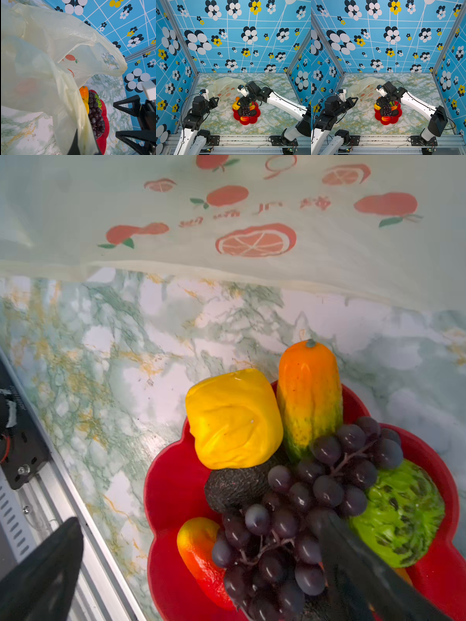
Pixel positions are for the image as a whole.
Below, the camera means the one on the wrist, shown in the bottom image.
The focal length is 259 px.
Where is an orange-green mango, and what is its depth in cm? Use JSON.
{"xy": [308, 397], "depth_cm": 17.6}
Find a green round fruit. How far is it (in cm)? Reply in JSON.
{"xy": [399, 513], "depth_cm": 16.6}
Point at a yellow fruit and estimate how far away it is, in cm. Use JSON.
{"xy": [234, 417], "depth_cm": 17.8}
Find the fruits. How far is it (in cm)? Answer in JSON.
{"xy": [290, 478], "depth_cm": 18.7}
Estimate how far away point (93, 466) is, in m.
0.331
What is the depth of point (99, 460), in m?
0.330
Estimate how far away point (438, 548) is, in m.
0.184
